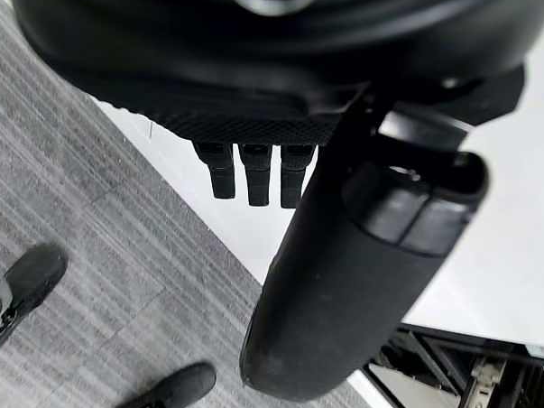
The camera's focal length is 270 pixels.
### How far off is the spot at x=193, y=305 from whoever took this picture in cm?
55.7 centimeters.

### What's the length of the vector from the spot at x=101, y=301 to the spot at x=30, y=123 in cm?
34.7 centimeters.

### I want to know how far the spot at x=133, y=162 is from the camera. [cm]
56.4 centimeters.

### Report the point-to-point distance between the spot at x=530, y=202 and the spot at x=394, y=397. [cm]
55.9 centimeters.

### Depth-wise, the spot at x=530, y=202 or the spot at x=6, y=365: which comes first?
The spot at x=530, y=202.

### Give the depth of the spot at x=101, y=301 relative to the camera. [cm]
50.4 centimeters.

